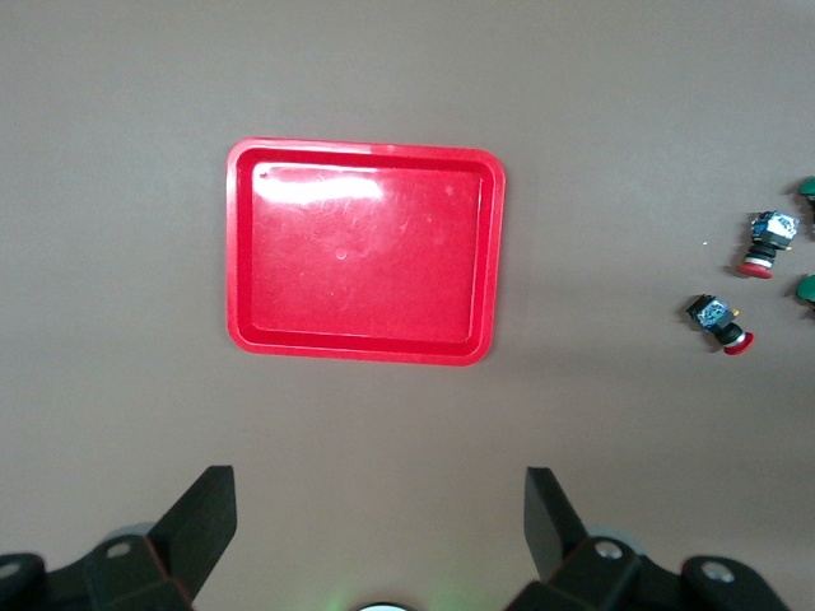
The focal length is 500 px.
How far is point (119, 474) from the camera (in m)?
0.692
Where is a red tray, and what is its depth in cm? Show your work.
Location: (366, 250)
Endpoints: (227, 244), (499, 259)
Span in the image = sqrt((499 - 227)^2 + (259 - 244)^2) = 272 px
Physical span ≈ 33.4 cm
Distance = focal length * physical span / span in the image = 500 * 33.4 / 272 = 61.4 cm
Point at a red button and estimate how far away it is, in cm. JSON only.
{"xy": [721, 322], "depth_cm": 61.5}
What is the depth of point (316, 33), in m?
0.585
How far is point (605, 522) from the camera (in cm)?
69.6
